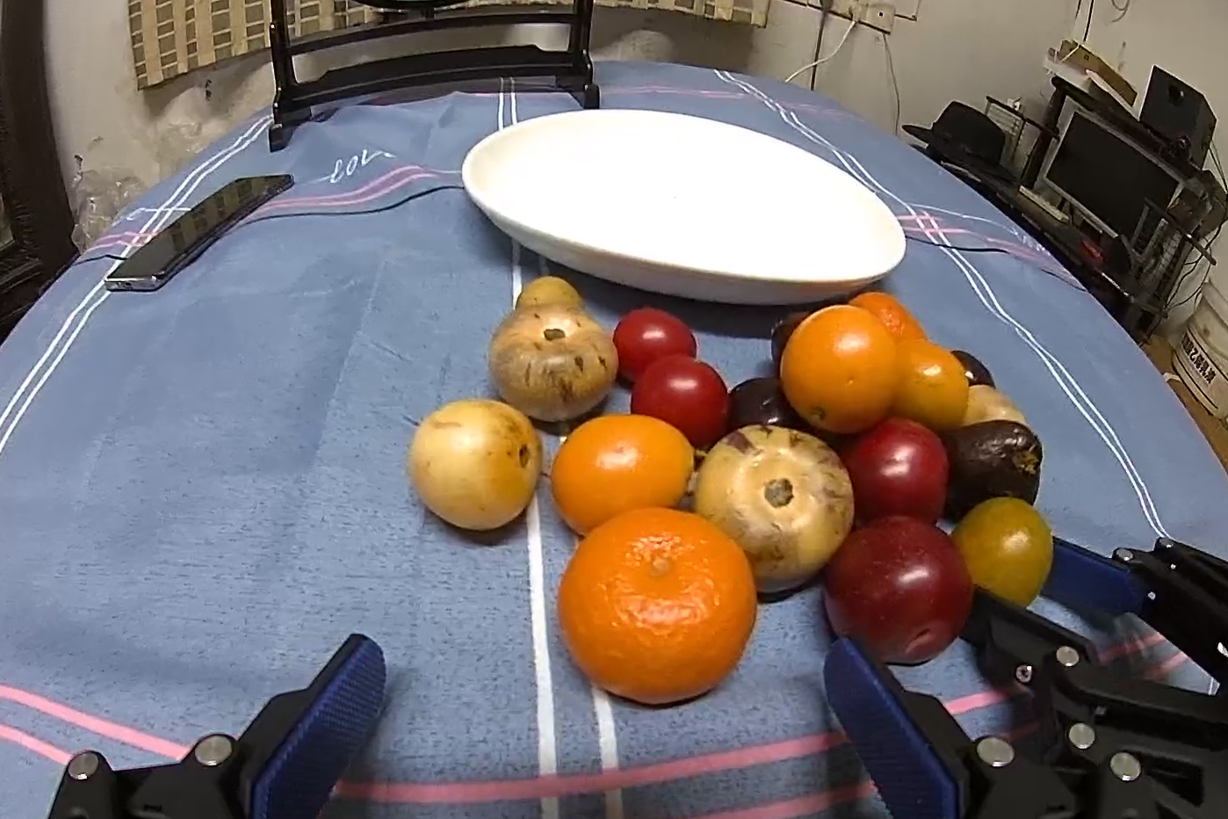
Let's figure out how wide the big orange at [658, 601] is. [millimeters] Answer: 42 millimetres
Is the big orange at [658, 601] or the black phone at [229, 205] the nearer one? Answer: the big orange
